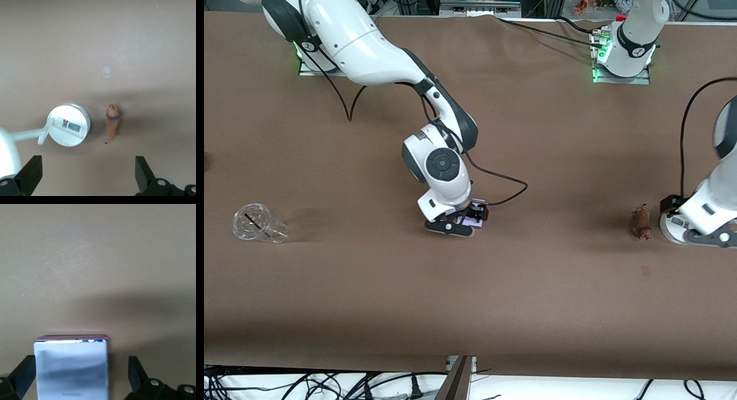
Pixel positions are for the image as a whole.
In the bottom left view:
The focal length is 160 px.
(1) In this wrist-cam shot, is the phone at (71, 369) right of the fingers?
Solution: no
